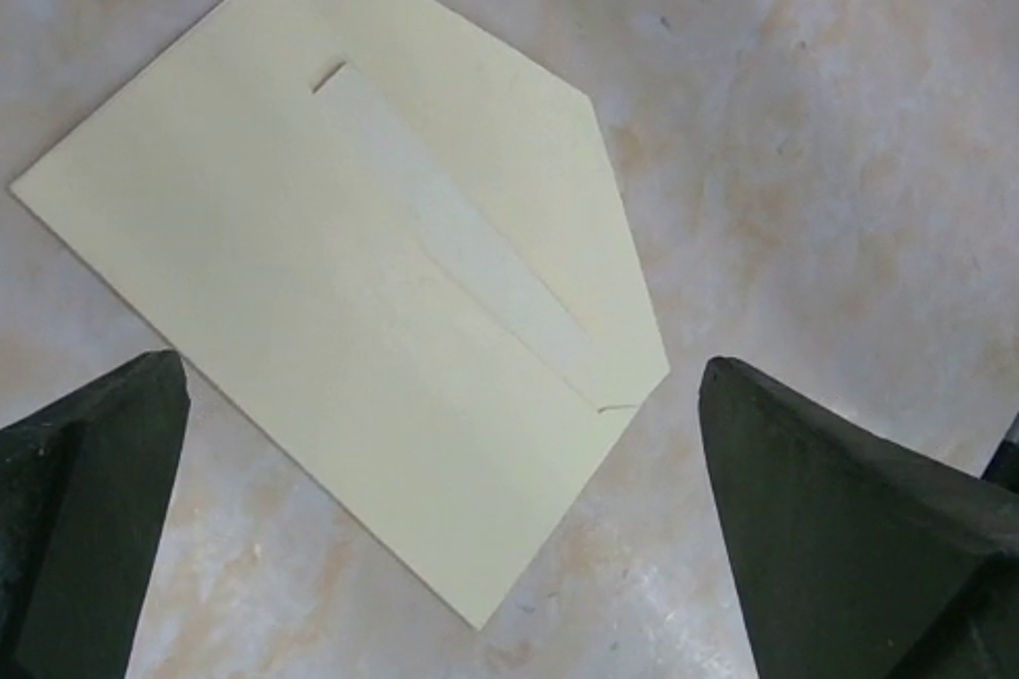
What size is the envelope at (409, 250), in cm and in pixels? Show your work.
Actual size: about 21.9 cm
Opposite edges: (183, 38), (613, 441)
Size in the image = sqrt((613 - 183)^2 + (441 - 38)^2) = 589 px
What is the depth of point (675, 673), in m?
0.372
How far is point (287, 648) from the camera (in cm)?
29.5
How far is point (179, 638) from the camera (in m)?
0.279
